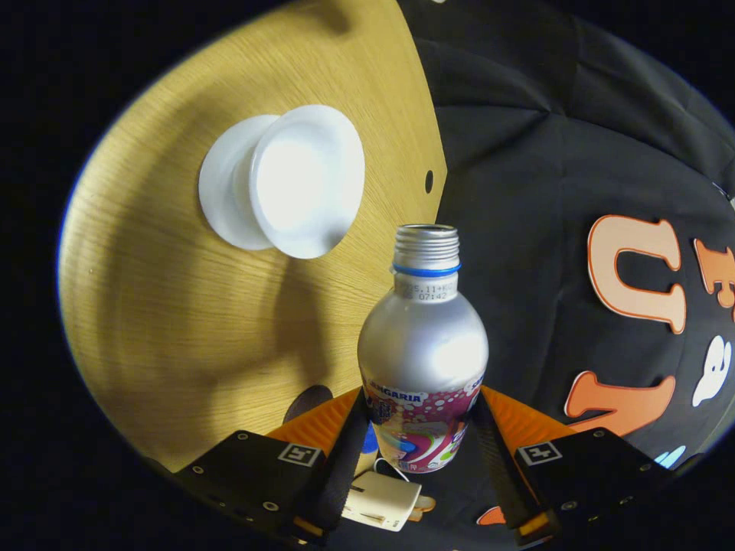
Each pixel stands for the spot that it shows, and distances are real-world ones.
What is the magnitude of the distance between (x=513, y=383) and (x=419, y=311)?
37.1cm

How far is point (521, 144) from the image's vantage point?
389 mm

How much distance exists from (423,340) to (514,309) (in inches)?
14.08

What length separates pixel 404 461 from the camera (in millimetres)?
109

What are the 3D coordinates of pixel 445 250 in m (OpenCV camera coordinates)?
(0.027, -0.010, 0.082)

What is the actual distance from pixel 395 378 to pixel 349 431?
4.1 centimetres

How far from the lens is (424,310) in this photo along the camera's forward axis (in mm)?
87

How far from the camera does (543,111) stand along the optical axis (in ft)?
1.058

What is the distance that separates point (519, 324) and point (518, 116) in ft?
1.711

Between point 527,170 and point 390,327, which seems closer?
point 390,327

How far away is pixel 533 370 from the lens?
30.6 centimetres

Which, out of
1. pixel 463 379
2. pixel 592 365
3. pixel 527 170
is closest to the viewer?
pixel 463 379

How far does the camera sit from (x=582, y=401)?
0.762 ft

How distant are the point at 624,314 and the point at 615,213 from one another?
0.242m

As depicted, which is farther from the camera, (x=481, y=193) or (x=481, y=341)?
(x=481, y=193)

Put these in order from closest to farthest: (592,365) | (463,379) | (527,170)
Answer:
(463,379) → (592,365) → (527,170)

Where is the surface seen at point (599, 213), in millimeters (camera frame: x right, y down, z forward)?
(447, -149, 309)

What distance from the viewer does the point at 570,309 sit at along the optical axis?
11.73 inches

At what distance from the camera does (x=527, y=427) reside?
0.068m

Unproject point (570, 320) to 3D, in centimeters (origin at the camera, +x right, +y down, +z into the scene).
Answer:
(32.7, 8.4, 29.3)

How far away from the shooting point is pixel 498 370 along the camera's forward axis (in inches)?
13.45

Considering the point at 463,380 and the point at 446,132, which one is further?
the point at 446,132

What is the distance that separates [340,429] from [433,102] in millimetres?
724
